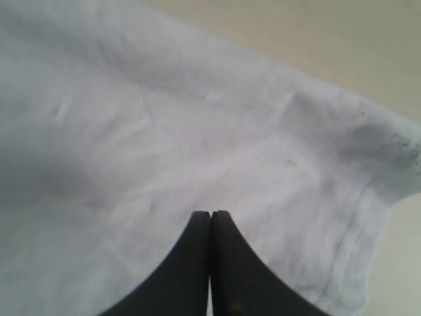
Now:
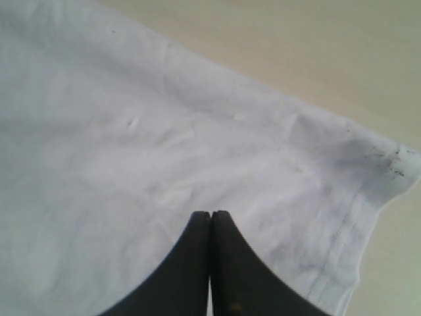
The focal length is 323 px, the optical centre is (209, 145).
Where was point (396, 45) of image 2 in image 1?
out of view
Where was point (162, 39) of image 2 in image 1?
out of view
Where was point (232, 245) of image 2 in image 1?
on the gripper
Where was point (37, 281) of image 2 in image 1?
out of view
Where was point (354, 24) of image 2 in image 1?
out of view
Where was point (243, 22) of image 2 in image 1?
out of view
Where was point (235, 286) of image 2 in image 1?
on the gripper
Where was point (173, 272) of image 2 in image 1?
on the gripper
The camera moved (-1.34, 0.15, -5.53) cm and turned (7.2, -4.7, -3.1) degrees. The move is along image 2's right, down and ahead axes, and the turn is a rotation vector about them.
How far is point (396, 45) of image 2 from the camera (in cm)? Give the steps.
Same point in image 1: out of view, so can't triangulate
Depth by eye ≈ 24.4 cm
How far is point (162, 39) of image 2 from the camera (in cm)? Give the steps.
Same point in image 1: out of view, so can't triangulate
Depth by eye ≈ 23.2 cm
